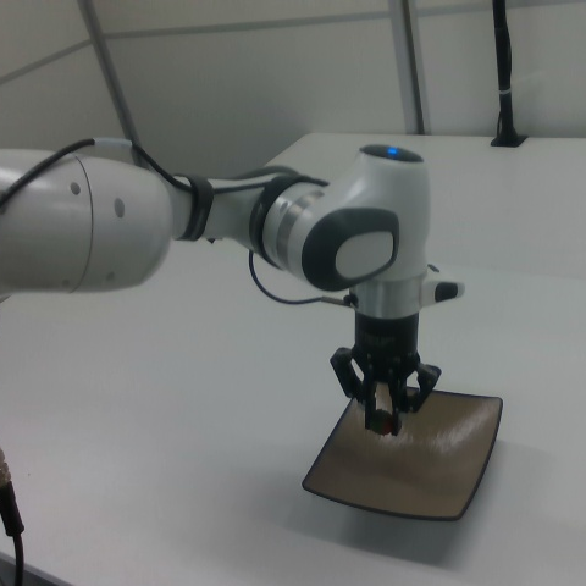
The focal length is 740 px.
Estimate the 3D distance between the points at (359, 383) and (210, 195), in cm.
32.0
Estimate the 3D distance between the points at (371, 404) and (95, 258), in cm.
45.6
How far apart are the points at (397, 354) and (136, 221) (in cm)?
37.1
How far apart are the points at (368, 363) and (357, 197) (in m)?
0.23
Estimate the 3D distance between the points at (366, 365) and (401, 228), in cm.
19.2
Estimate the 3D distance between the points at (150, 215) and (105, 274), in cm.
5.7
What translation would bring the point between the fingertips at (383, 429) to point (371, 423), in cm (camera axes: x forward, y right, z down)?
-0.2, -1.5, -0.8
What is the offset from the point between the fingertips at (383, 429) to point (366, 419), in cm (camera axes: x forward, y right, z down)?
-1.1, -2.2, -1.4
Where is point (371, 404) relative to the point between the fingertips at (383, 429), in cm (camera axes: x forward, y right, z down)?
-1.3, -1.6, -3.3
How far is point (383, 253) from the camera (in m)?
0.74
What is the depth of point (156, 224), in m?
0.58
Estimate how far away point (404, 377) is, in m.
0.87
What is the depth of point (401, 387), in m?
0.89
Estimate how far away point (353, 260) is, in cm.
72.0
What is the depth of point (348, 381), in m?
0.91
